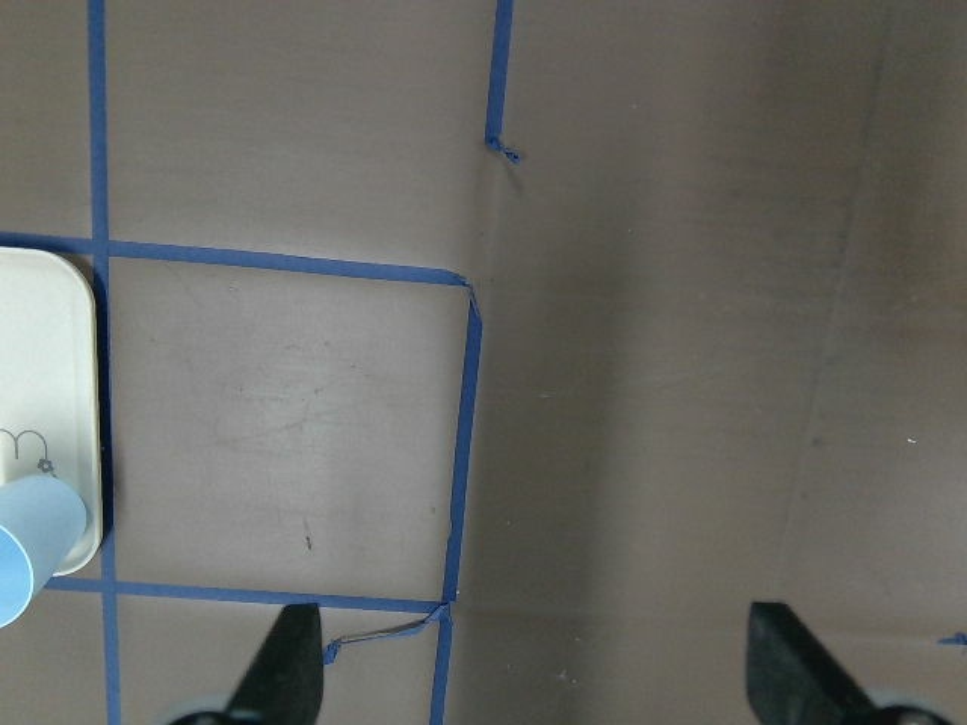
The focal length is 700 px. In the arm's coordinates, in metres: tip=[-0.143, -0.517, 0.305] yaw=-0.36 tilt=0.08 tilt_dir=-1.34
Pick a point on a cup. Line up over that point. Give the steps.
Cup: at (41, 512)
Spot straight below the gripper: (488, 368)
Offset right in the picture ≈ -0.278 m
Offset up in the picture ≈ -0.075 m
Picture right, in the arm's axes = (cos(yaw), sin(yaw)) = (cos(-0.36), sin(-0.36)) = (0.936, -0.352)
Picture up, in the arm's axes = (-sin(yaw), cos(yaw)) = (0.352, 0.936)
Move = offset right × picture right + offset up × picture up = -0.278 × (0.936, -0.352) + (-0.075) × (0.352, 0.936) = (-0.287, 0.028) m
Goal = tip + move = (-0.143, -0.517) + (-0.287, 0.028) = (-0.430, -0.489) m
Length of the move = √((-0.287)² + 0.028²) = 0.288 m
Already lined up (within 0.02 m)? 0.288 ≥ 0.02, so no
